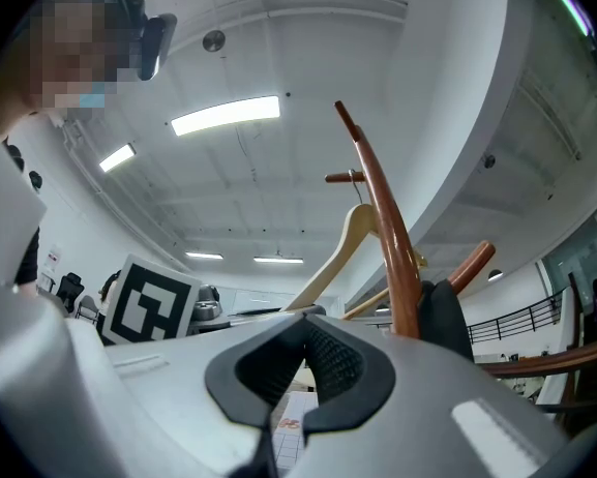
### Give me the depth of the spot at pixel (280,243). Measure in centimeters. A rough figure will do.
436 centimeters

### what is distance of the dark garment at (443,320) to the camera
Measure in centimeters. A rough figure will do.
8 centimeters

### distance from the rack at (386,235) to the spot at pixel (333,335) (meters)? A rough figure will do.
0.13 meters

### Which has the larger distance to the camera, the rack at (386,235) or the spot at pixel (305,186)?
The spot at pixel (305,186)

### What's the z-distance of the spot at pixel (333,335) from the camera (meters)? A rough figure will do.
0.07 meters

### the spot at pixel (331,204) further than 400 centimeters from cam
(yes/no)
No

